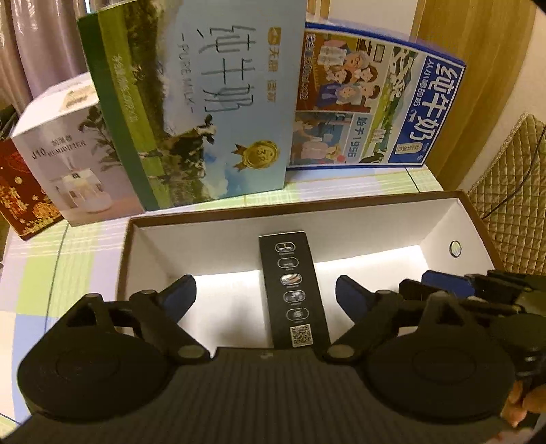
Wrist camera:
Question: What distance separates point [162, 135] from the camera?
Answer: 0.246 metres.

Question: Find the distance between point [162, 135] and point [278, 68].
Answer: 0.138 metres.

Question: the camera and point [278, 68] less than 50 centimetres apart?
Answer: Yes.

